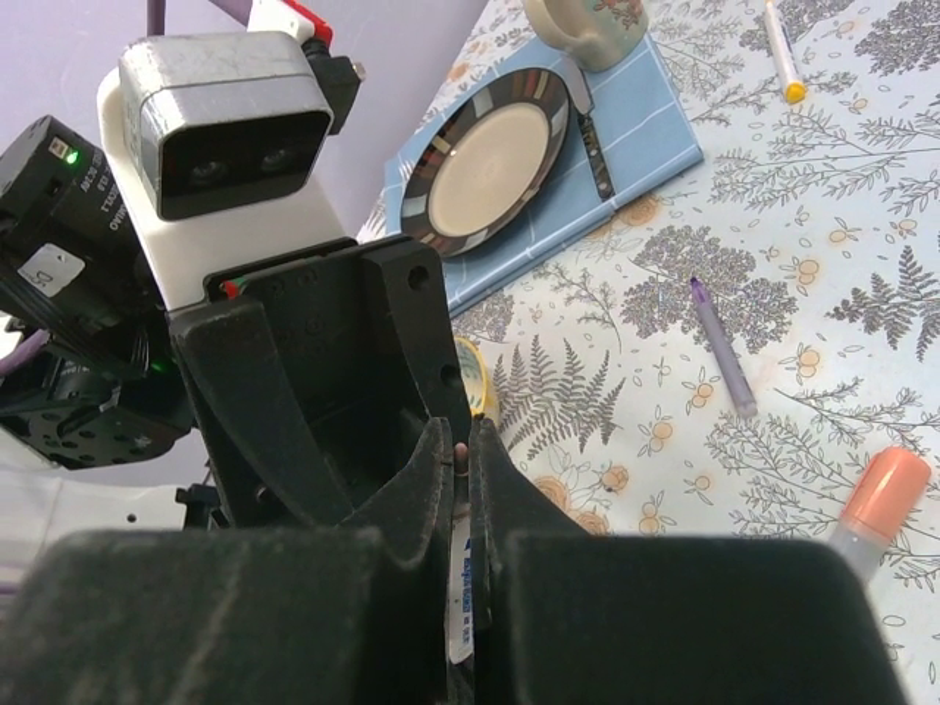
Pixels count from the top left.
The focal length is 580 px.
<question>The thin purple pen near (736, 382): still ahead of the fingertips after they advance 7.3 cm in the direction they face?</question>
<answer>Yes</answer>
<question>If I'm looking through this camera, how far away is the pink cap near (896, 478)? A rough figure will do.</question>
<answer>I'd say 26 cm.</answer>
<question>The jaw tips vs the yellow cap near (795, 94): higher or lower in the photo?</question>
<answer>In the photo, the jaw tips appear lower than the yellow cap near (795, 94).</answer>
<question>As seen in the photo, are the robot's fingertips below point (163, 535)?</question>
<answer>No.</answer>
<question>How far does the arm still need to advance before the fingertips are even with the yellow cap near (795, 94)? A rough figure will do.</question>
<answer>Close to 31 cm.</answer>
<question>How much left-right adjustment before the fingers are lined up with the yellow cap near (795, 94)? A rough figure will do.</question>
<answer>From here, 22 cm right.</answer>
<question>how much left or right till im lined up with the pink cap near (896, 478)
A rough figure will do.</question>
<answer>Roughly 20 cm right for the pink cap near (896, 478).</answer>
